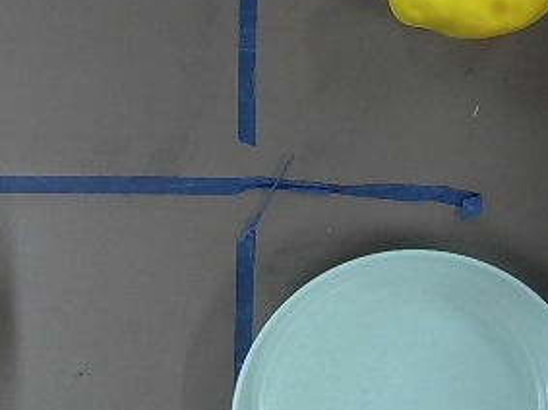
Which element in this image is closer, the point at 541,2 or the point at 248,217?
the point at 541,2

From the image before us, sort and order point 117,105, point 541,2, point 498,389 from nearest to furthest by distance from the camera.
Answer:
1. point 541,2
2. point 117,105
3. point 498,389

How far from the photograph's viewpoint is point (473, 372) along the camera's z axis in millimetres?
534

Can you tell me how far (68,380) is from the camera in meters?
0.520

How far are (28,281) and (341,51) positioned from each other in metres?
0.223

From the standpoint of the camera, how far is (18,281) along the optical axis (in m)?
0.510

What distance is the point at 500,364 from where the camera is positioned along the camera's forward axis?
534mm

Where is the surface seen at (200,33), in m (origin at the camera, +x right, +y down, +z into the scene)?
(-0.041, -0.097, 0.500)

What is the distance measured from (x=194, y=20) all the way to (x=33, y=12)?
9.1 cm

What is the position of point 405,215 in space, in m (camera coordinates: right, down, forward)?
(0.075, 0.006, 0.526)

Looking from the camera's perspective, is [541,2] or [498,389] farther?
[498,389]

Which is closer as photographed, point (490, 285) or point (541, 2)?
point (541, 2)

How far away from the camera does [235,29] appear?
50.1 centimetres

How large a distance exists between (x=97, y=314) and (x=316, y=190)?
5.70 inches

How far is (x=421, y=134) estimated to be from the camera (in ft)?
1.705

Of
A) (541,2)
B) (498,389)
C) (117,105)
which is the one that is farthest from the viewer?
(498,389)

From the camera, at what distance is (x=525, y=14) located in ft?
1.533

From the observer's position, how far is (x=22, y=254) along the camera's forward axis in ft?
1.665

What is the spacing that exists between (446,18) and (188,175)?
0.165m

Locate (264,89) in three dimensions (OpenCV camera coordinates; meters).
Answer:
(-0.005, -0.066, 0.508)

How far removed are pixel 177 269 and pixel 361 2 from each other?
185mm

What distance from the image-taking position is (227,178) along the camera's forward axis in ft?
1.682

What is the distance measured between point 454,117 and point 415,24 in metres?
0.062
